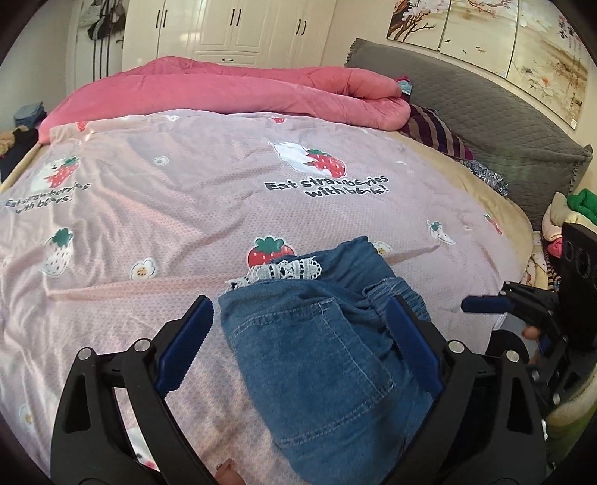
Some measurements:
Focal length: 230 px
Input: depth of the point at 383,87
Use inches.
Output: 37.1
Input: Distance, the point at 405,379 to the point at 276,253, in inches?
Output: 7.7
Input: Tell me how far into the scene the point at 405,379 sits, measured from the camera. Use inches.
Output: 5.1
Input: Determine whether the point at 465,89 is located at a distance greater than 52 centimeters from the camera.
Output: yep
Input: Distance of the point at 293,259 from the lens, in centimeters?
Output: 22.3
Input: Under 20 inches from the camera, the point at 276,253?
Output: yep
